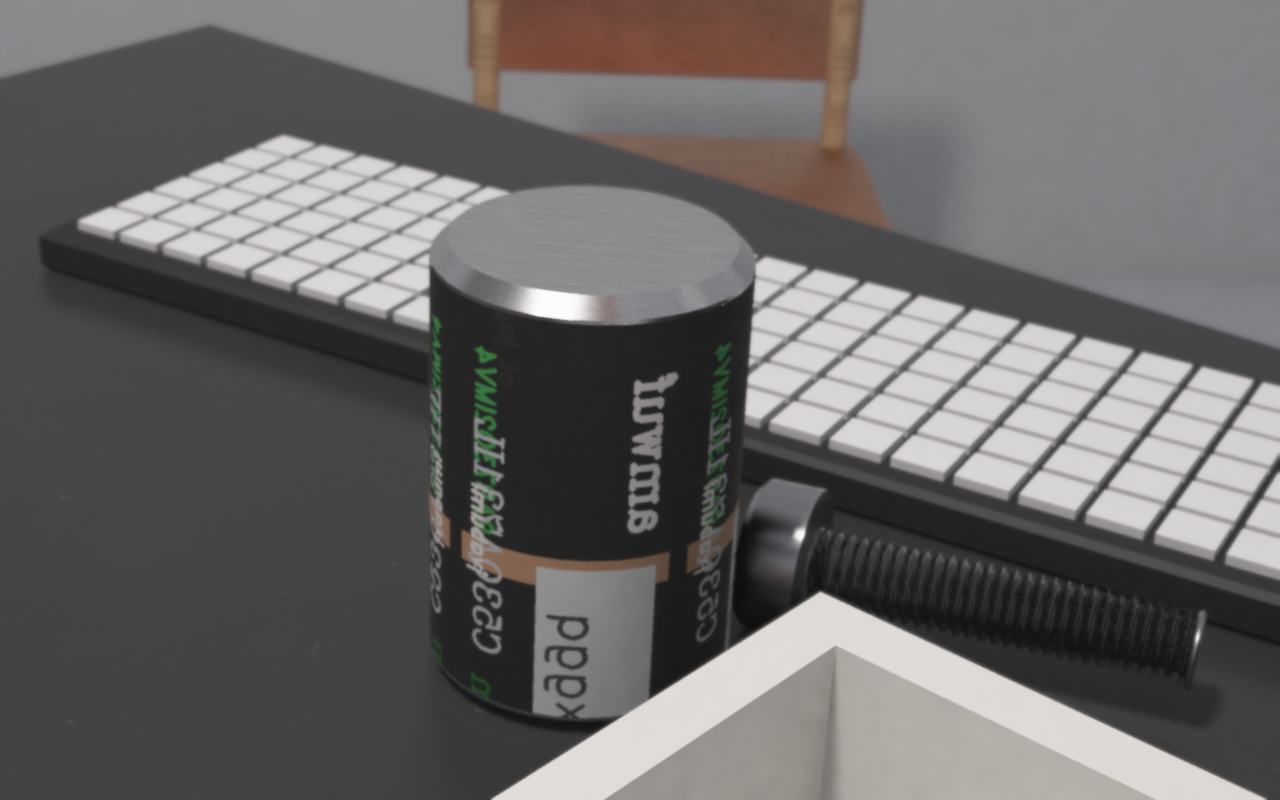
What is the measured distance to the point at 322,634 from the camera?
511 mm

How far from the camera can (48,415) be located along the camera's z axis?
0.610m

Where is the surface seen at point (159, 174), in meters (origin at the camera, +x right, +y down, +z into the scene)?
(-0.187, -0.088, 0.795)

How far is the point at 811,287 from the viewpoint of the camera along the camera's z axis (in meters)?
0.679

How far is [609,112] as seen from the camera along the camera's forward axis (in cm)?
299.5

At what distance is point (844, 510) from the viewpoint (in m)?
0.578

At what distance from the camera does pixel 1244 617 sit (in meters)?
0.526

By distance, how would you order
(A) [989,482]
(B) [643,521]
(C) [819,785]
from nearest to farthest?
(C) [819,785] → (B) [643,521] → (A) [989,482]

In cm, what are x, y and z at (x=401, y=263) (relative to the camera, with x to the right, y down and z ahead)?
(-8.0, -4.6, 68.3)

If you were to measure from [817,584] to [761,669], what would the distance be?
0.454 ft

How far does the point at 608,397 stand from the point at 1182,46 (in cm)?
271.8

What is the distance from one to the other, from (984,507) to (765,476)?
2.58 inches

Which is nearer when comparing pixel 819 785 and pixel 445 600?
pixel 819 785

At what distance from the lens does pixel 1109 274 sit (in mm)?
3143

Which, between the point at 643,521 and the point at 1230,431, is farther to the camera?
the point at 1230,431

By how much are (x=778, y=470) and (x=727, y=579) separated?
0.328ft

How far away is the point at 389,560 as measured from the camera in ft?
1.784
